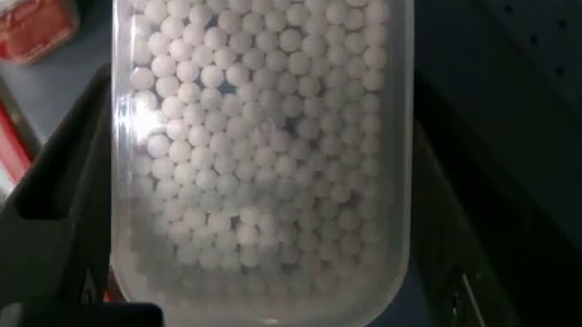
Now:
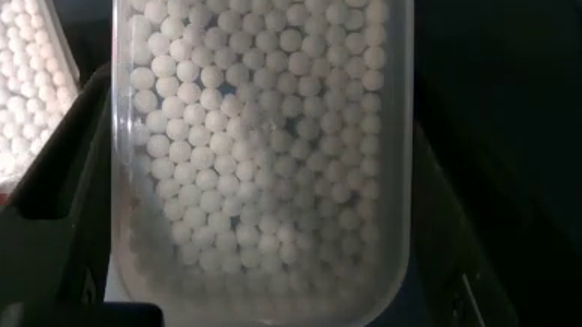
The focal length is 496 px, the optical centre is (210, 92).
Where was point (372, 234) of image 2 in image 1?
moved
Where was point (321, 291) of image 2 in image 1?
moved
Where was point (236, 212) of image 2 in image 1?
moved
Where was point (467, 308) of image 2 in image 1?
on the gripper
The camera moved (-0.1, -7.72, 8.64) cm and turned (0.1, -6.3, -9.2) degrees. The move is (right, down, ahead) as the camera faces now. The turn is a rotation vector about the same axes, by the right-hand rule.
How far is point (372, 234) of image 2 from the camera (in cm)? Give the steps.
Match in image 1: it moved, so can't triangulate
Depth ≈ 10.0 cm
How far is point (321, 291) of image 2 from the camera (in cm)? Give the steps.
Match in image 1: it moved, so can't triangulate
Depth ≈ 10.0 cm
